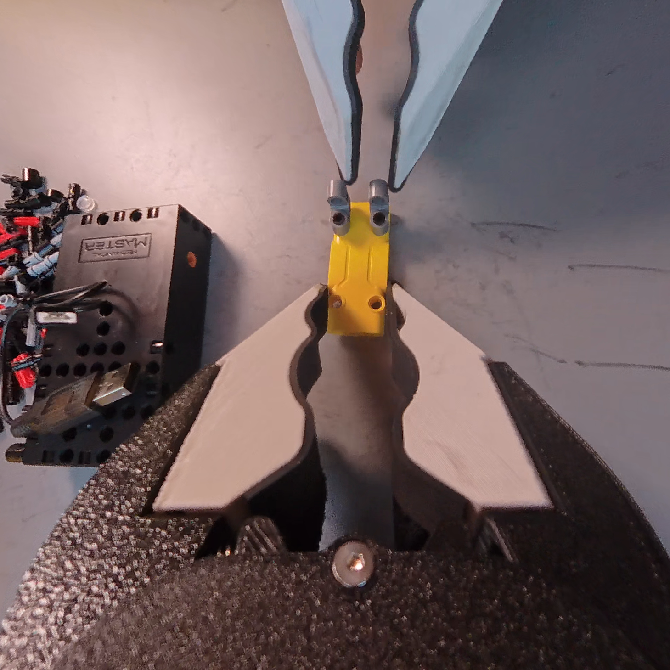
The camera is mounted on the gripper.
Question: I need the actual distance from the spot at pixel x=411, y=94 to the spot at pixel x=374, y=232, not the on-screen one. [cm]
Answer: About 5.0cm

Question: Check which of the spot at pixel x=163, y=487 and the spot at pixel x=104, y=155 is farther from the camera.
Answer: The spot at pixel x=104, y=155

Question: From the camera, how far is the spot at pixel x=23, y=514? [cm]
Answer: About 17.8cm

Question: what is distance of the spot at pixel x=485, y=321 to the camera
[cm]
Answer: About 14.1cm

